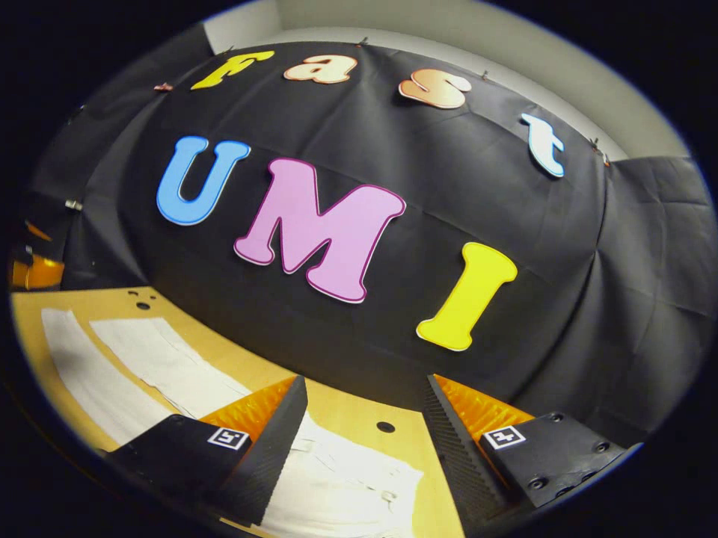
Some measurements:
The image puts the spot at (259,410) at a depth of 9.1 centimetres.
distance from the spot at (372,279) to the spot at (461,229) is roughly 24.8 centimetres
Measured from the camera, the spot at (361,448) is 40.3 centimetres away.
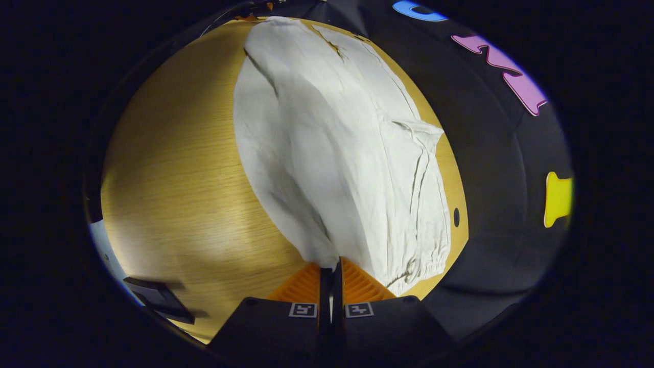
The image puts the spot at (440,84) at a depth of 34.1 centimetres.
distance from the spot at (258,143) to the spot at (349,128) is roughly 10.2 centimetres
Measured from the camera, the spot at (349,128) is 17.5 centimetres away.
